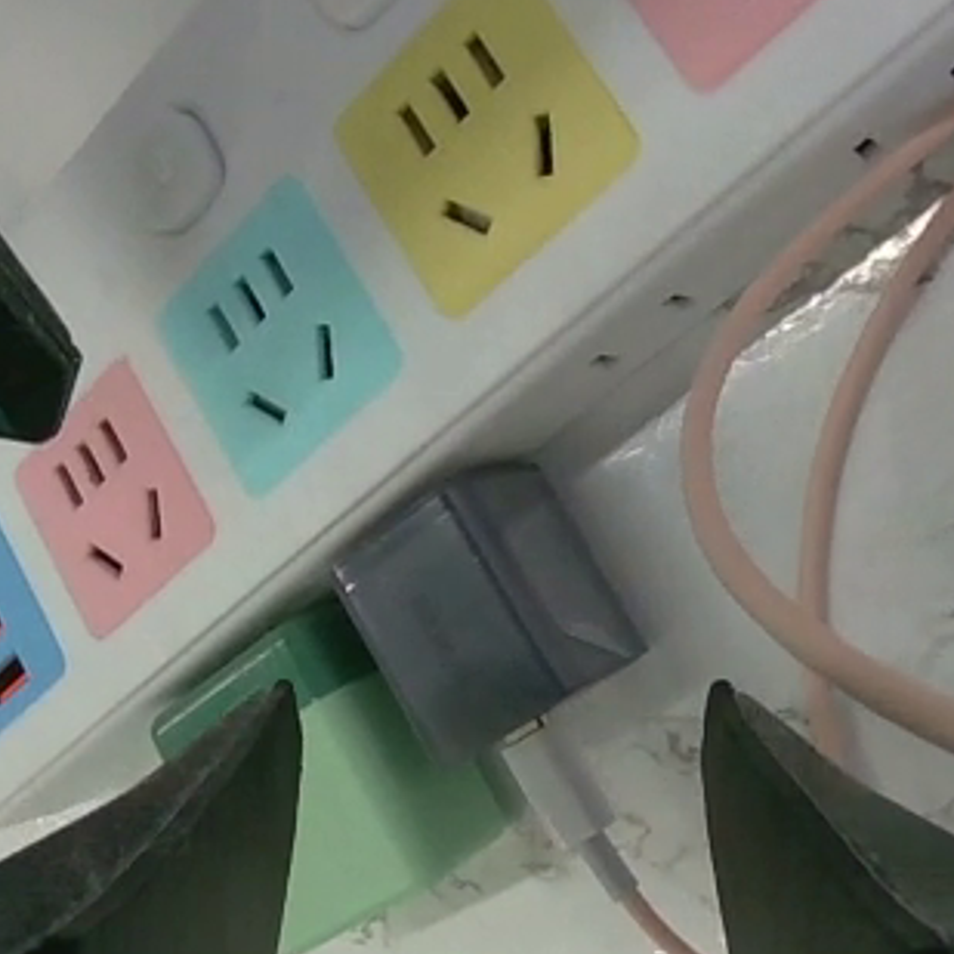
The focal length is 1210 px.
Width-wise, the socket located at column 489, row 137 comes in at 34 mm.
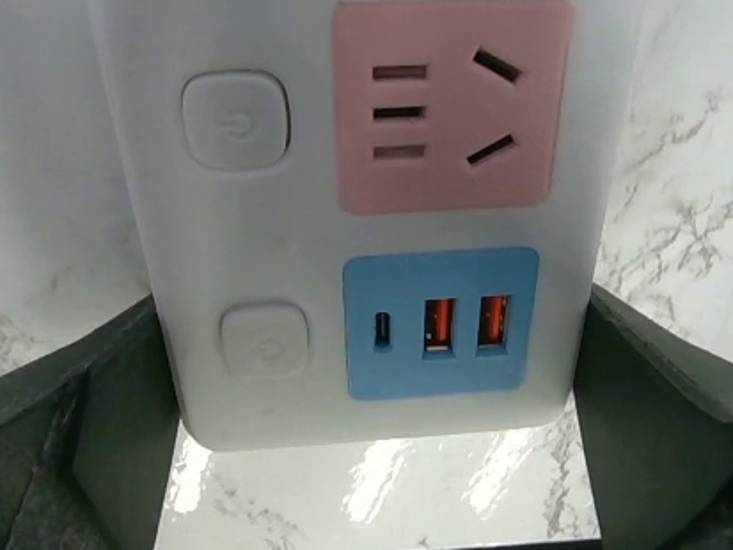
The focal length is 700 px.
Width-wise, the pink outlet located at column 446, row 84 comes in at 34 mm.
